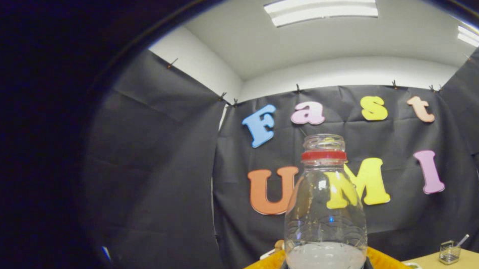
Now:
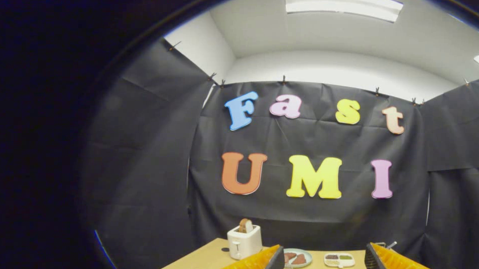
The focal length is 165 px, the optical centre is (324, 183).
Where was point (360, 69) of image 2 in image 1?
[368, 67]
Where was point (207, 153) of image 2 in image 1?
[231, 175]
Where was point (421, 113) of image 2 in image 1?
[443, 98]
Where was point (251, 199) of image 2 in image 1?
[287, 218]
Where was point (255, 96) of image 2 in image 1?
[273, 109]
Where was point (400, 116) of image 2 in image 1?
[425, 104]
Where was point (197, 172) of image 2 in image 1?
[222, 195]
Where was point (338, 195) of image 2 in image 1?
[387, 198]
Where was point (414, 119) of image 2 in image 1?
[439, 105]
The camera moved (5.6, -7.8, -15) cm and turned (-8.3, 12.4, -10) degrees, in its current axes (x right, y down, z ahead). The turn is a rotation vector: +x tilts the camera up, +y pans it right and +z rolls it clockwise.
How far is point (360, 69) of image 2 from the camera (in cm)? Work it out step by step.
In image 1: (368, 67)
Lens distortion: too large to triangulate
Estimated depth: about 117.9 cm
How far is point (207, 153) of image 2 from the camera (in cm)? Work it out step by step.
In image 1: (231, 175)
Lens distortion: too large to triangulate
Estimated depth: about 93.6 cm
